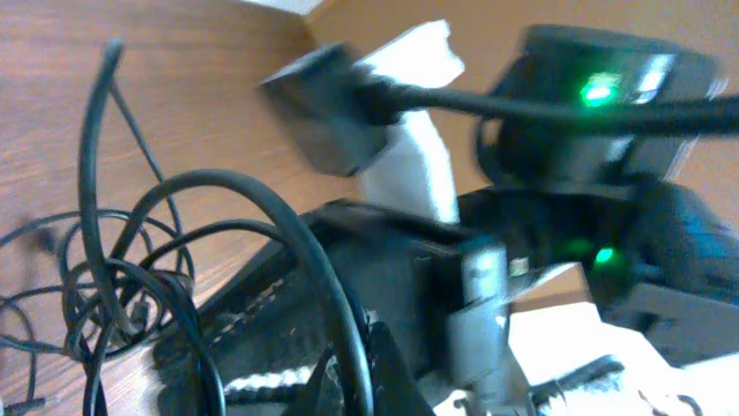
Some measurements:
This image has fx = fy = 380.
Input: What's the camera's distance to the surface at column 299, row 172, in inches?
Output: 25.2 inches
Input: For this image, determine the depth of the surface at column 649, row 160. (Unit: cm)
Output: 15.5 centimetres
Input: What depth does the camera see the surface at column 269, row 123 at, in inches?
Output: 24.4 inches
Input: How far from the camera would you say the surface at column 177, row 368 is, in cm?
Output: 11.0 centimetres
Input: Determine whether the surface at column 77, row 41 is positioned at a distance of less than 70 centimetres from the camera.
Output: Yes
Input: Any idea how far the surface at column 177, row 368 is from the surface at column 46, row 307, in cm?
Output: 28.0 centimetres
